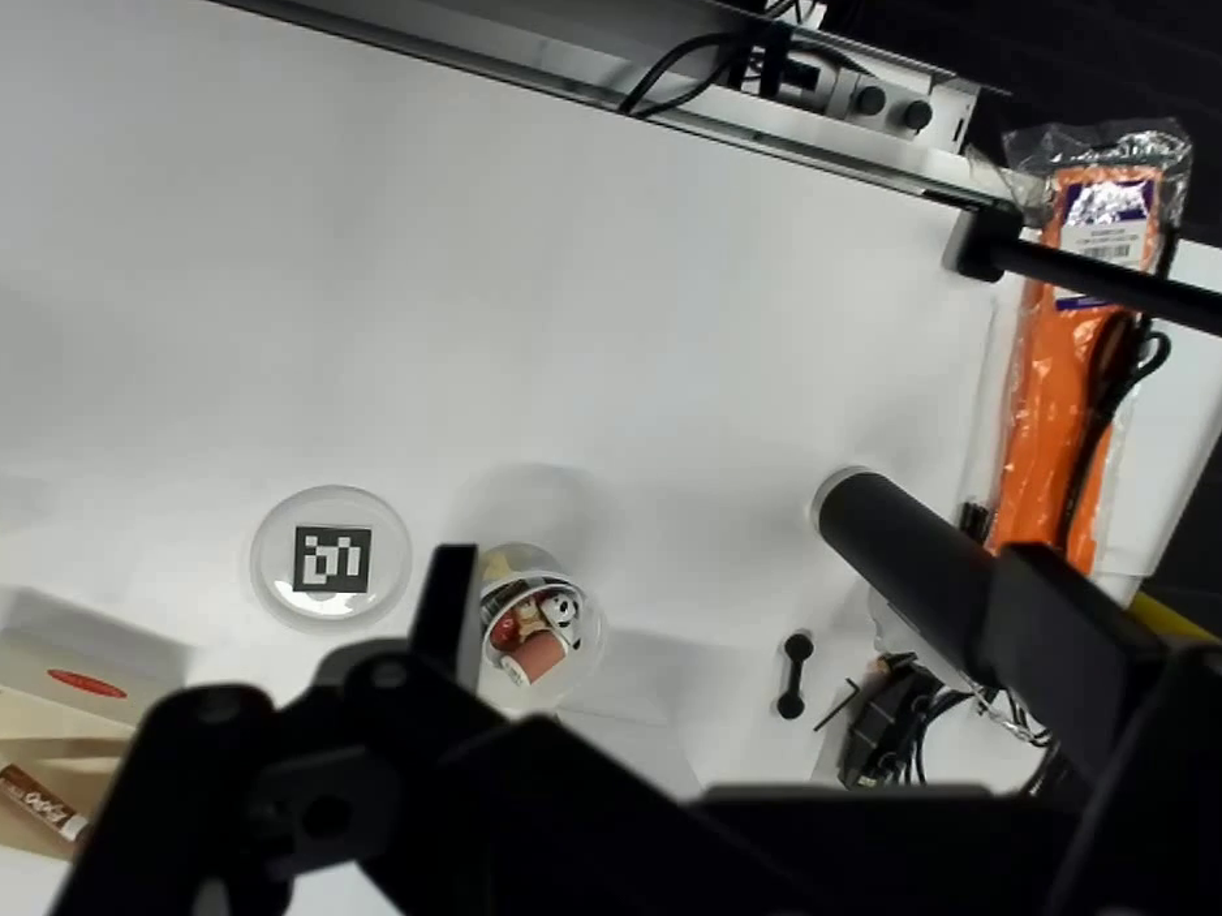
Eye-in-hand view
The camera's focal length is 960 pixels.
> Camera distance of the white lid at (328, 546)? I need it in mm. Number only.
717
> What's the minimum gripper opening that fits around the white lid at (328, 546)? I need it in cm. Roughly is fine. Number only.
12
